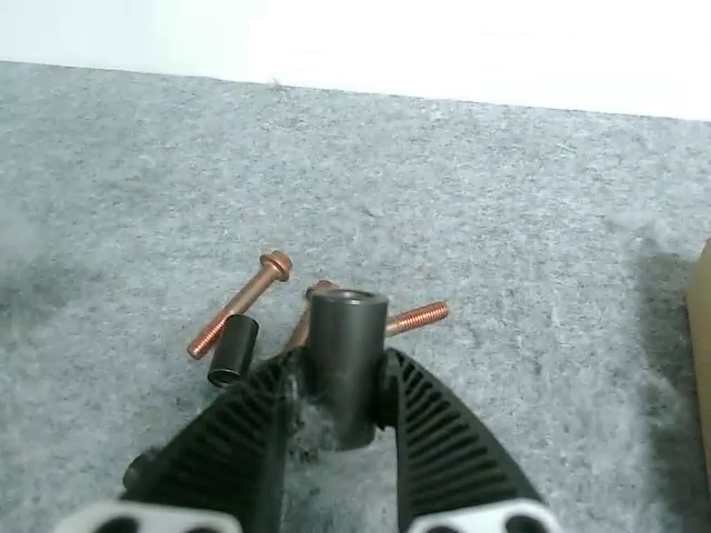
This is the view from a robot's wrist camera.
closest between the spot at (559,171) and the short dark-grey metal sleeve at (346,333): The short dark-grey metal sleeve at (346,333).
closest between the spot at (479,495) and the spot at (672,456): The spot at (479,495).
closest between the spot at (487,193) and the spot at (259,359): The spot at (259,359).
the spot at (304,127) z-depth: 42 centimeters.
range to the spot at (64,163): 40 centimeters.
